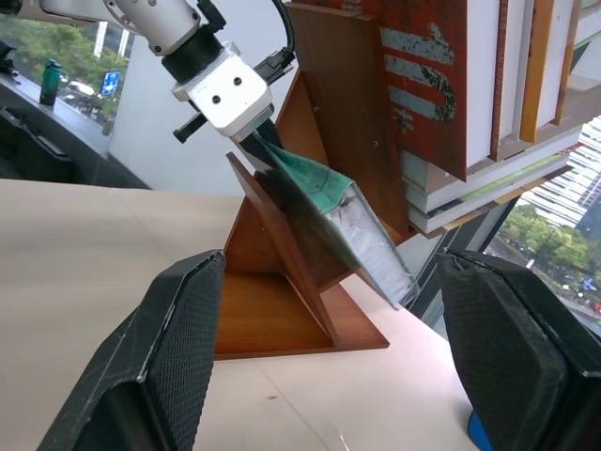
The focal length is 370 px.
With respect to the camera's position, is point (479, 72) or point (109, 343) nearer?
point (109, 343)

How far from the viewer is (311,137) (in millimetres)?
442

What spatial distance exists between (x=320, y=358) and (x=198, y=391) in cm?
39.0

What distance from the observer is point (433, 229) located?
1.176ft

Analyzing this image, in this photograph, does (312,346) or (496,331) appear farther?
(312,346)

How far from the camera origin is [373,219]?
0.268 meters

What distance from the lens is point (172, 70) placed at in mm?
286

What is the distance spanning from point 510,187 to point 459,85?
0.603 ft

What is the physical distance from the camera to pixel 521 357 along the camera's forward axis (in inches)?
2.51

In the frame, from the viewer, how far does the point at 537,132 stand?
30.2 cm

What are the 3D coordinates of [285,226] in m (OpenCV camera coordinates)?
(-0.009, 0.003, 0.351)

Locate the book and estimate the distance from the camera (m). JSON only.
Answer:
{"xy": [346, 221], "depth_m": 0.260}

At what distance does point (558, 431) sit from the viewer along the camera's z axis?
6.0cm

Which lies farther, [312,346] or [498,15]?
[312,346]

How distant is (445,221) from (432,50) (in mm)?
171

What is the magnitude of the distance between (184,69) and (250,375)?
0.289 meters

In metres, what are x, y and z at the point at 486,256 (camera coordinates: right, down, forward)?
(0.046, 0.008, 0.089)

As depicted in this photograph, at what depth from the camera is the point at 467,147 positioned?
0.856 ft
